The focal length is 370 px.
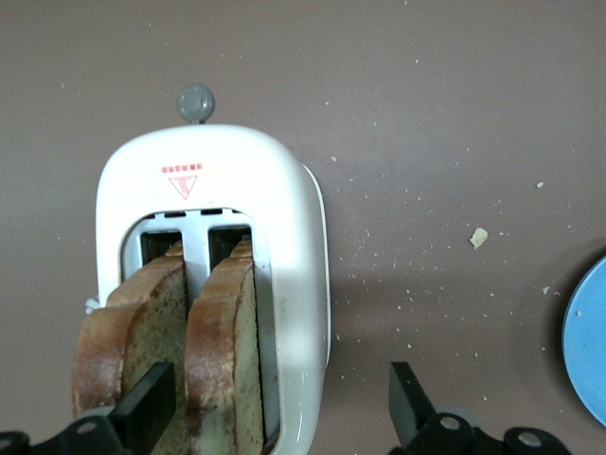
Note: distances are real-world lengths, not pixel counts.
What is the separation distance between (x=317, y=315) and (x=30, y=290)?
1.149 ft

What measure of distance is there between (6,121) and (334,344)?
418 millimetres

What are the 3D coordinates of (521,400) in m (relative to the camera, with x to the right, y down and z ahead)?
(0.208, 0.163, 0.351)

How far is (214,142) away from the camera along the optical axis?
20.8 centimetres

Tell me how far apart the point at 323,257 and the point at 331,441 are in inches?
8.20

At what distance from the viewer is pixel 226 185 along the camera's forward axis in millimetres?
205

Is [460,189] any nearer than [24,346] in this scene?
Yes

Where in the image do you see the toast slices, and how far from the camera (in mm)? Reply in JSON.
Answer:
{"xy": [174, 351], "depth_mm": 195}

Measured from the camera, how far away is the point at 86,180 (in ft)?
1.258

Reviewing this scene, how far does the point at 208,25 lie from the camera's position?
366mm

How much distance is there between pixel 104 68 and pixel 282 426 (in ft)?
1.250

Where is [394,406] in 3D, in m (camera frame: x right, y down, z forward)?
(0.034, 0.067, 0.140)

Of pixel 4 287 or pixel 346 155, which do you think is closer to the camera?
pixel 346 155

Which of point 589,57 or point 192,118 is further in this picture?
point 589,57

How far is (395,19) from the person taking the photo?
1.147 ft

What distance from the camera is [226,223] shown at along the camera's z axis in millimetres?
211

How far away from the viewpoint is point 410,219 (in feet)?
1.165

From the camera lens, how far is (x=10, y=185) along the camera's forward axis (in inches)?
15.39
